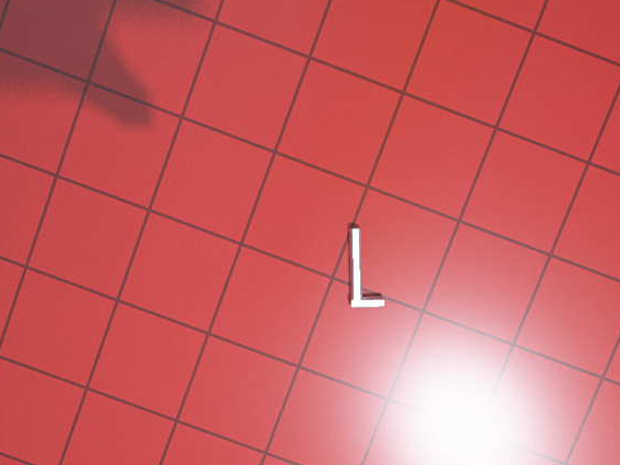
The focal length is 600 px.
Prompt: how far away is the hex key at (357, 274) from the camera in this shot
(in cm) A rough figure will do.
Response: 25 centimetres

Prompt: How much is the distance from the hex key at (357, 274) to the spot at (356, 115), in cm? A rough figure will do.
Response: 7 centimetres

Prompt: 20 centimetres: is the spot at (356, 115) farther than that from the camera?
Response: yes

Prompt: I'd like to know the distance between the spot at (529, 201) and the spot at (331, 372). (in cm) A rough figure will do.
Response: 11 centimetres

Prompt: What's the distance from my viewpoint to the spot at (458, 456), in cm? A rough figure will do.
Response: 26 centimetres

Prompt: Tell me the distance between the camera and the spot at (372, 34). (in cm) A rough figure will do.
Response: 24 centimetres

